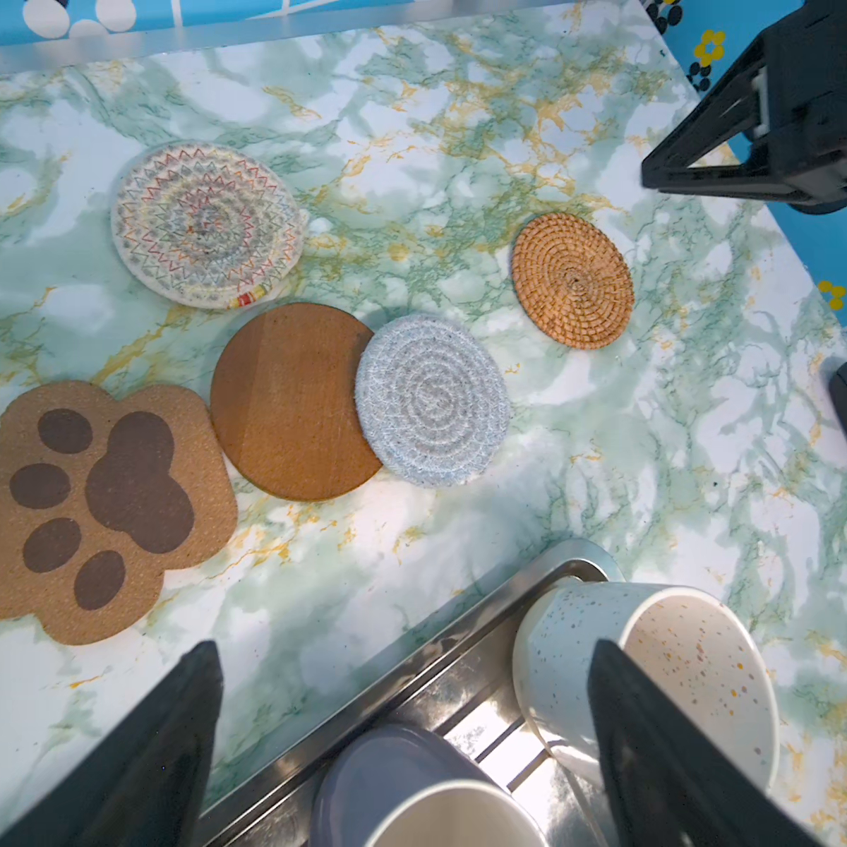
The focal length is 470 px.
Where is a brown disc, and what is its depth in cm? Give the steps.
Pixel: (281, 404)
Edge pixels: (287, 305), (299, 500)
Size in the image = √((299 − 287)² + (500 − 305)²) = 195 px
Real size ≈ 10.7 cm
Distance = focal length × real size ÷ size in the image = 470 × 10.7 ÷ 195 = 25.8 cm
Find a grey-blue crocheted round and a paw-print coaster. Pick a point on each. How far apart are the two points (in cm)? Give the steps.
Grey-blue crocheted round: pixel (432, 401), depth ≈ 29.3 cm
Paw-print coaster: pixel (98, 501), depth ≈ 23.0 cm
Difference across the image ≈ 17.3 cm
Depth difference = 29.3 − 23.0 = 6.3 cm
Straight-line distance = √(difference across the image² + depth difference²) = √(17.3² + 6.3²) = 18.4 cm
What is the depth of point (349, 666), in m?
0.252
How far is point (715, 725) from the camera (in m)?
0.233
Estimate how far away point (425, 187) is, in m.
0.351
